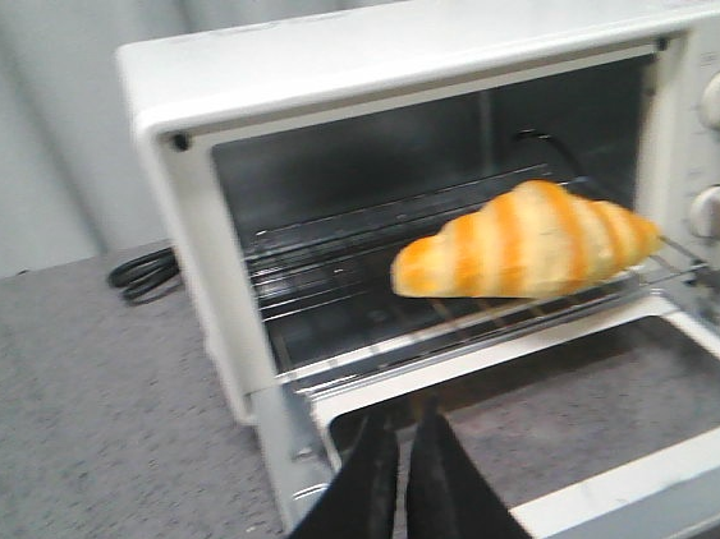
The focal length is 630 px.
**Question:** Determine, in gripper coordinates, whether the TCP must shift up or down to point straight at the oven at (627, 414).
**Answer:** Down.

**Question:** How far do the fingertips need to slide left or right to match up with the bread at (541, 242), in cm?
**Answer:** 7.5 cm right.

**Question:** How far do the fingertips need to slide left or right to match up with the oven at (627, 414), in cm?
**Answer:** 13.2 cm right.

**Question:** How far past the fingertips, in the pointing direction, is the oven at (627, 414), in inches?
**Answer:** Roughly 8.6 in.

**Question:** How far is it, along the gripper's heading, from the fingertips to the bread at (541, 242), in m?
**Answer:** Roughly 0.217 m.

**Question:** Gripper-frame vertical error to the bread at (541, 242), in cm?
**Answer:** 2.4 cm down.

